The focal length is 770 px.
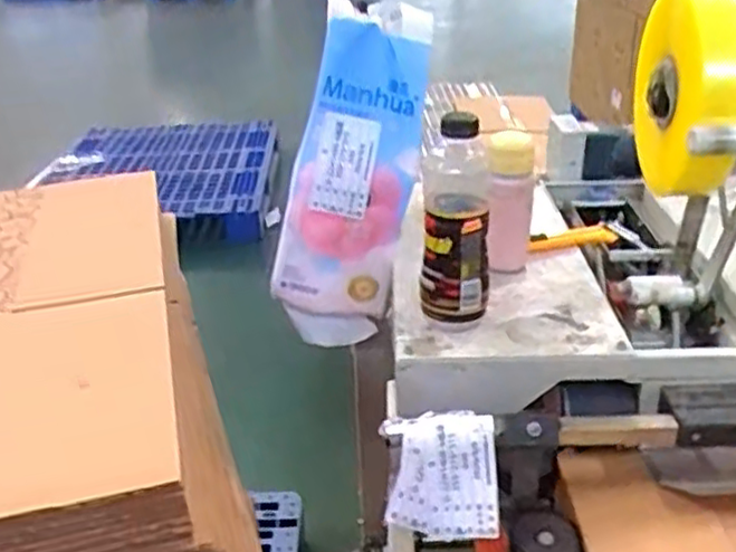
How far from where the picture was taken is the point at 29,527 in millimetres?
495

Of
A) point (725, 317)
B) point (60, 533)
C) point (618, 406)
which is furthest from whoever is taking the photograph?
point (725, 317)

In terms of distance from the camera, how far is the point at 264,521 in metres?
1.663

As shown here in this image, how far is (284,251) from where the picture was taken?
1.035 meters

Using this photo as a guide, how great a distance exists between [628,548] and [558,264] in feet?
1.324

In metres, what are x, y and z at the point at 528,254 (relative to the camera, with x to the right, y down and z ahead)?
(0.218, -0.030, 1.038)

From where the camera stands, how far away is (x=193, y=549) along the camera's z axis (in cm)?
54.7

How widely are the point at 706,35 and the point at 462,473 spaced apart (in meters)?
0.513

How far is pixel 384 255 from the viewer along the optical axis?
104.0 cm

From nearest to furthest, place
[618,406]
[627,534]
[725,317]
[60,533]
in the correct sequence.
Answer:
[60,533]
[627,534]
[618,406]
[725,317]

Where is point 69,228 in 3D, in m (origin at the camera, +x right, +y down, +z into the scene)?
(-0.320, -0.051, 0.831)

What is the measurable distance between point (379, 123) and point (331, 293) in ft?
0.793

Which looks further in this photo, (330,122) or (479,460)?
(330,122)

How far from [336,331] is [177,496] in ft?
1.941

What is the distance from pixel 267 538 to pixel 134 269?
108.3cm

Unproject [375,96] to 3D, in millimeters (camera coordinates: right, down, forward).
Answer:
(11, -239, 1028)

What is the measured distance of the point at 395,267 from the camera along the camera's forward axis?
1041 millimetres

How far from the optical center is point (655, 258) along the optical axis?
42.33 inches

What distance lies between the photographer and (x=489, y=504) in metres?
0.793

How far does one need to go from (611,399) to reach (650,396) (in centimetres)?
4.2

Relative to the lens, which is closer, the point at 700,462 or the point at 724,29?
the point at 724,29

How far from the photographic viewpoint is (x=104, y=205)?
88.3 centimetres

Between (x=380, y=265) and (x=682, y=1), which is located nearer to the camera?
(x=682, y=1)
